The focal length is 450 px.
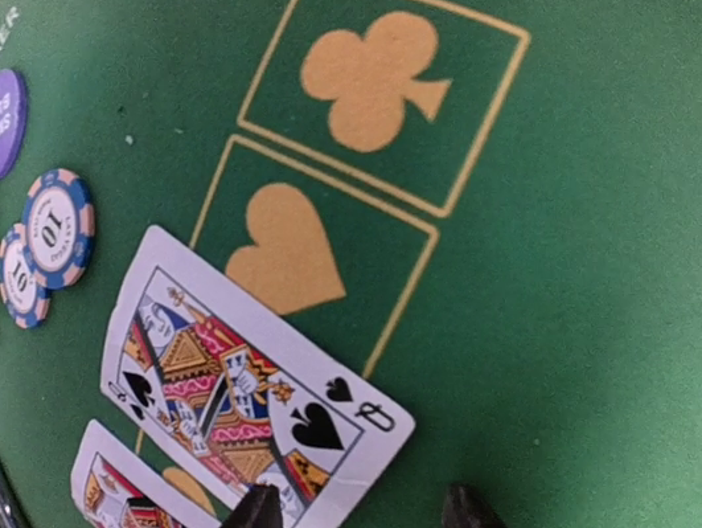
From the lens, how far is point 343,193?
0.095 meters

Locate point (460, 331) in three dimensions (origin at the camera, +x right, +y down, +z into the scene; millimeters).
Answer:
(22, 14, 89)

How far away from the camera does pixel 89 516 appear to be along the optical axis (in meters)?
0.136

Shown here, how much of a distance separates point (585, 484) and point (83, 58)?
0.617 feet

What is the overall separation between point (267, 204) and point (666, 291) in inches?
3.45

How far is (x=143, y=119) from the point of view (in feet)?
0.374

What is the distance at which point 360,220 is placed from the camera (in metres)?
0.094

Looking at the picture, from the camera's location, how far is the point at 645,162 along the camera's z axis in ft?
0.239

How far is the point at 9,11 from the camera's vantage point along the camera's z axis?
14.5cm

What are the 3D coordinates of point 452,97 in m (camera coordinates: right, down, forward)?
(0.020, -0.034, 0.085)

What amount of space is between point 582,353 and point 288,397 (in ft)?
0.217

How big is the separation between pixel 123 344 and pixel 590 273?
123mm

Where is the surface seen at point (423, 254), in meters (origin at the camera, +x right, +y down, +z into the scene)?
(0.015, -0.002, 0.090)

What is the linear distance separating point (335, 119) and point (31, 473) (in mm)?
207

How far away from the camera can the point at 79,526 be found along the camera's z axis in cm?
15.0

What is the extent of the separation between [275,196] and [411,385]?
51 millimetres

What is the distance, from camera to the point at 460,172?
0.282ft

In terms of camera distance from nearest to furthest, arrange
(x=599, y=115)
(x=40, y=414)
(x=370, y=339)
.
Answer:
(x=599, y=115) → (x=370, y=339) → (x=40, y=414)

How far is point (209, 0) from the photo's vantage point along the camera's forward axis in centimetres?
10.4

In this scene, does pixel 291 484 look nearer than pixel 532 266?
No

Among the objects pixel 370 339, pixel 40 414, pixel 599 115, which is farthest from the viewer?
pixel 40 414

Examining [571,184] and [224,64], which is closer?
[571,184]

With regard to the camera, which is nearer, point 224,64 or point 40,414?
point 224,64
